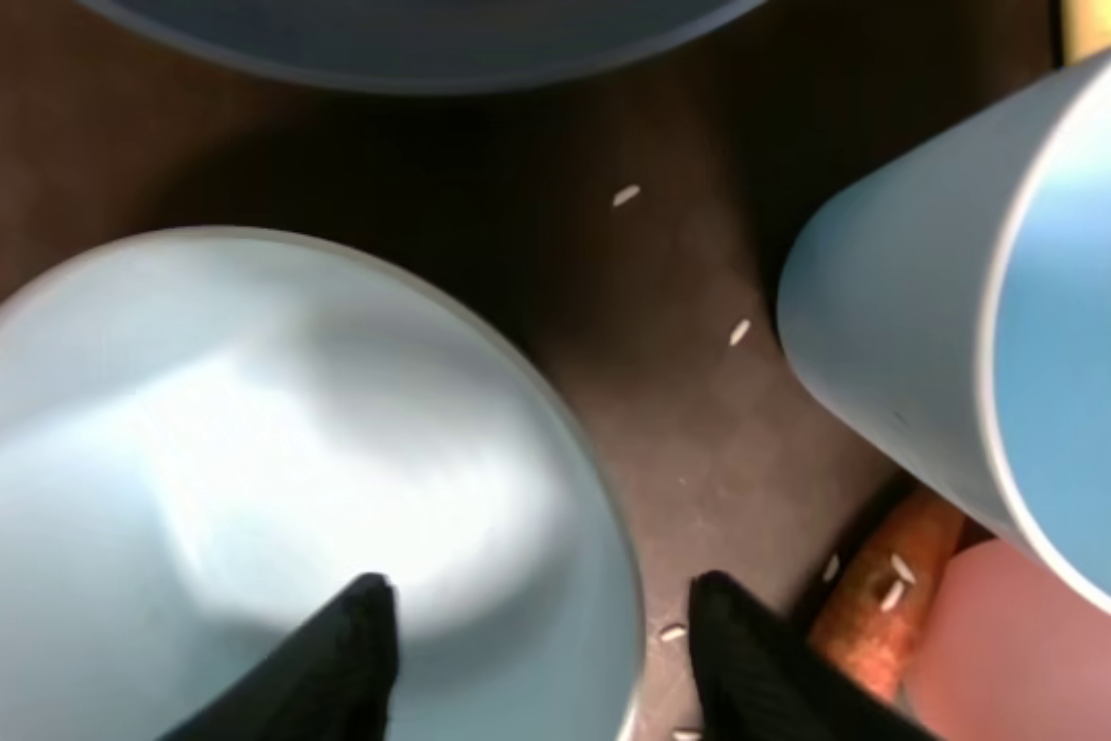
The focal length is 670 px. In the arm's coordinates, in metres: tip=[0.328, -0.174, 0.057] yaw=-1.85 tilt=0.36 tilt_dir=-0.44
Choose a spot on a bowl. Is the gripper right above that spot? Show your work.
Bowl: pixel (239, 425)
Where the gripper would land: (516, 496)
Gap right in the image ≈ -0.058 m
Gap up in the image ≈ 0.018 m
Image right, in the arm's axes = (cos(yaw), sin(yaw)) = (cos(-1.85), sin(-1.85)) = (-0.276, -0.961)
Image up, in the arm's axes = (-sin(yaw), cos(yaw)) = (0.961, -0.276)
Move = gap right × image right + gap up × image up = -0.058 × (-0.276, -0.961) + 0.018 × (0.961, -0.276) = (0.033, 0.051) m
Goal = tip + move = (0.328, -0.174) + (0.033, 0.051) = (0.361, -0.123) m
Distance to move = √(0.033² + 0.051²) = 0.061 m
Lined up (within 0.02 m)? 0.061 ≥ 0.02, so no
